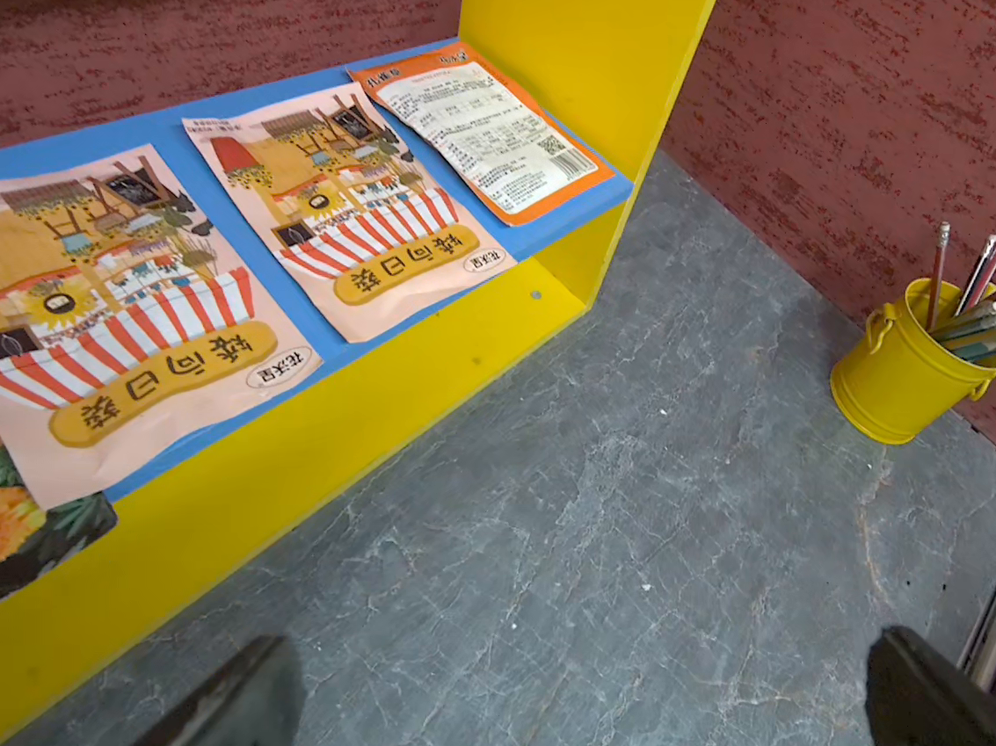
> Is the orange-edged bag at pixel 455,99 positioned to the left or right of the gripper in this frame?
Left, no doubt.
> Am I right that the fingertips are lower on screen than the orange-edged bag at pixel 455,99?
Yes.
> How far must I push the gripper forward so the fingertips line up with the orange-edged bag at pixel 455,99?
Still 0.394 m.
